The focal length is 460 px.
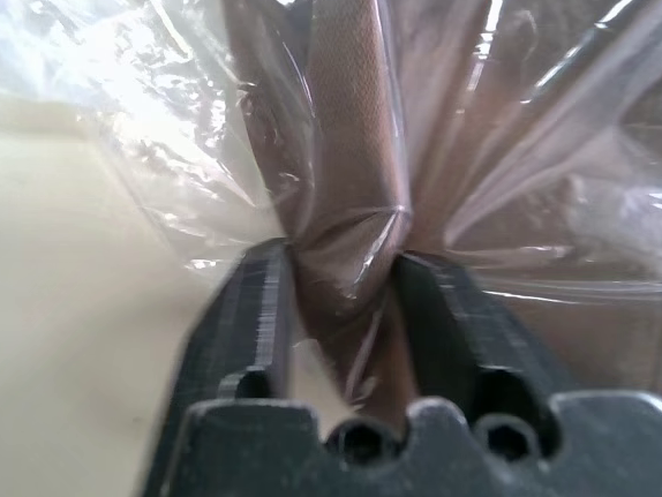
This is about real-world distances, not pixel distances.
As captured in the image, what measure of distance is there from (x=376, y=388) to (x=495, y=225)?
4.4 cm

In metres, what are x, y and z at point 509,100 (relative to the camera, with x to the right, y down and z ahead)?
(0.039, -0.032, 0.101)

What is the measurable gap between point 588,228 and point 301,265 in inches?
2.52

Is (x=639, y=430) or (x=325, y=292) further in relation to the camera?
(x=325, y=292)

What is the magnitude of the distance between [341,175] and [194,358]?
0.05 m

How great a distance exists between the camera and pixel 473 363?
63 millimetres

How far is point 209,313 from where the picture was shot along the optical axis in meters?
0.07

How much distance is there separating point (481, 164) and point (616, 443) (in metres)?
0.06

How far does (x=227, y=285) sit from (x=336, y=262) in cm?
2.5

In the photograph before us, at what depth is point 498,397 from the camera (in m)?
0.06

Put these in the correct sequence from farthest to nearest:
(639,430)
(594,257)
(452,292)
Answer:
(594,257), (452,292), (639,430)

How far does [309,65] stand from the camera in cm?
8.9

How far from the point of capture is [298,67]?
0.299 ft

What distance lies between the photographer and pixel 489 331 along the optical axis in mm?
67

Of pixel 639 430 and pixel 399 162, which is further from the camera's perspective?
pixel 399 162

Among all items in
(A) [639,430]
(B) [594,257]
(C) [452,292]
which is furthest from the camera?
(B) [594,257]

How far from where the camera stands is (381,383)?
0.10m

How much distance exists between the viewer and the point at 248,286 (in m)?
0.07

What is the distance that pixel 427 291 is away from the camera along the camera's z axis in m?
0.08

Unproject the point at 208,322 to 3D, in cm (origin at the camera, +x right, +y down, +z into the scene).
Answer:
(-1.8, 1.1, 6.7)

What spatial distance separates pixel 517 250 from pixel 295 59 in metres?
0.06

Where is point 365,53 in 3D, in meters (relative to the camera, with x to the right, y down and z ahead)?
(0.006, -0.036, 0.084)

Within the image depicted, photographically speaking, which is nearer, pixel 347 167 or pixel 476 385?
pixel 476 385
